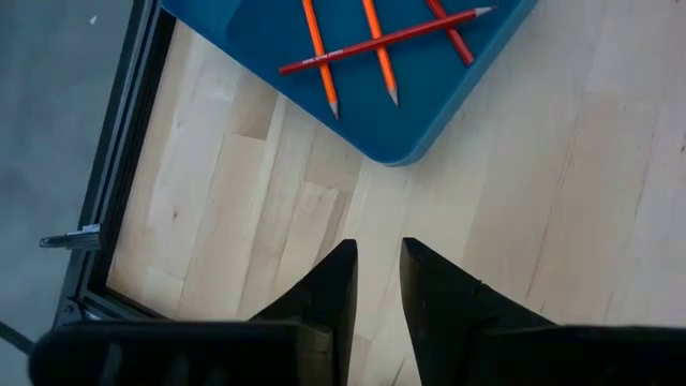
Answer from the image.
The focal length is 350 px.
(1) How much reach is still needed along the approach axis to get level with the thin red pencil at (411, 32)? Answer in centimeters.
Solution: Around 19.9 cm to go.
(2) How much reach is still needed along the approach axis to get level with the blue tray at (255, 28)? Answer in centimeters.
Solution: Around 26.6 cm to go.
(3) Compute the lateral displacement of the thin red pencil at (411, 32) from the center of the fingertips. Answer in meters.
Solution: 0.040 m right, more or less.
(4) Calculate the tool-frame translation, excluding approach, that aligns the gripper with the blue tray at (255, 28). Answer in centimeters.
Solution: You'd move 9.7 cm left and 9.3 cm up.
